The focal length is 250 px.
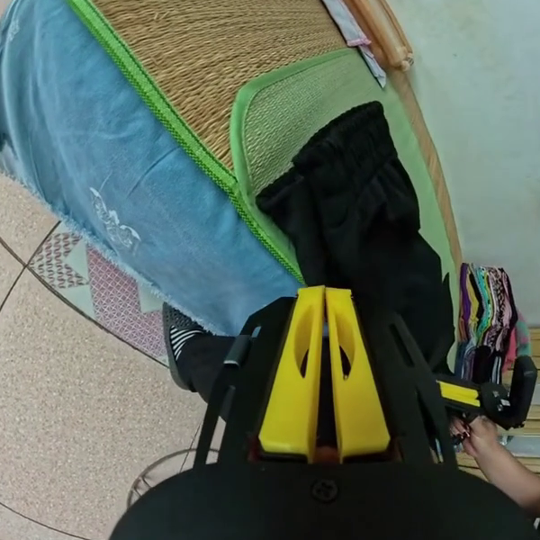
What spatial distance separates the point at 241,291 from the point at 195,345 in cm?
44.0

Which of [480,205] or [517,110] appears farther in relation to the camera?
[480,205]

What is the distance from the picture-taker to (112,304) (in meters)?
0.735

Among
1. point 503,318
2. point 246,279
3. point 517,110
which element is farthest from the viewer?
point 503,318

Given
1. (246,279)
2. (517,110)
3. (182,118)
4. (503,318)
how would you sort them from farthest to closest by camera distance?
(503,318) > (517,110) > (246,279) > (182,118)

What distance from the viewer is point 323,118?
1.209 ft

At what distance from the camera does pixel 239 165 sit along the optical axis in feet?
0.777

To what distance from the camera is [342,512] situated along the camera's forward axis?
0.117ft

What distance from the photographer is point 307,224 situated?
0.830ft

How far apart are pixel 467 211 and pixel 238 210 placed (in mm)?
1630

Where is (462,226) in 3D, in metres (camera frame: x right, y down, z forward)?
(1.247, -0.331, 1.342)

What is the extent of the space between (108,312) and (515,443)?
2858 mm

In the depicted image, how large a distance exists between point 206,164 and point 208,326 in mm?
449

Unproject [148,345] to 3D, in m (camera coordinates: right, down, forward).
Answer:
(-0.424, 0.239, 0.798)

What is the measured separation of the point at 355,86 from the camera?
49.1 cm

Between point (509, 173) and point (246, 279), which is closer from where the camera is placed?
point (246, 279)

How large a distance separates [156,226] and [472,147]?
4.841 ft

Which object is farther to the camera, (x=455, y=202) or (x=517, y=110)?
(x=455, y=202)

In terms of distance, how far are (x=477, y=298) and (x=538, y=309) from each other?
1069 millimetres

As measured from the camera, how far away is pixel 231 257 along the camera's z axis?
0.283m

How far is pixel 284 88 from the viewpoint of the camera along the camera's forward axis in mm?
308

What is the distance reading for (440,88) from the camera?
2.802 ft

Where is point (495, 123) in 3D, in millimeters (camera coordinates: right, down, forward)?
(1040, -782, 798)
